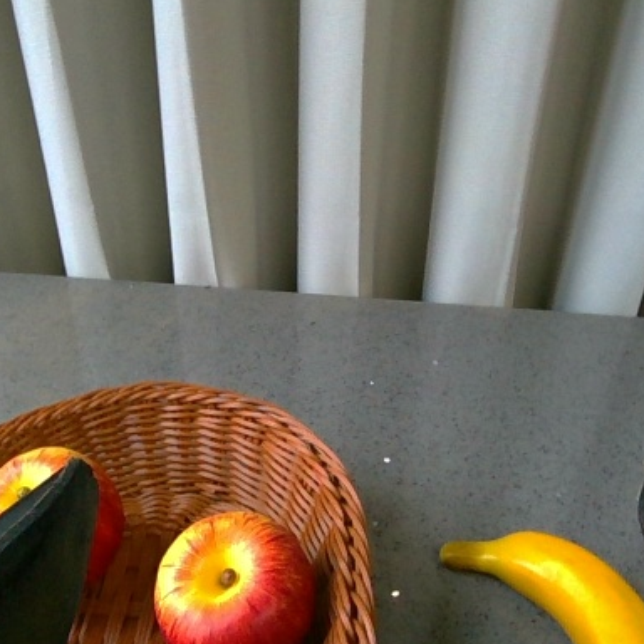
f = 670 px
### Could you say whether the apple located at x=237, y=584 or the wicker basket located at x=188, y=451 is closer to the end effector tips? Answer in a sentence.
Of the apple located at x=237, y=584 and the wicker basket, the one the claw is nearest to is the apple.

### With 20 centimetres more along my pointing direction, would I still be short of the banana? True or false?
false

### Looking through the gripper camera, what's the vertical distance between the gripper's aim line and the banana? Answer in a sentence.
Viewed through the wrist-mounted camera, the banana is displaced vertically from the gripper's boresight by 20.1 centimetres down.

### Quick one: lateral offset from the jaws to the banana? Answer in a sentence.
Centering the tool tip on the banana calls for a sideways translation of 13.7 centimetres to the right.

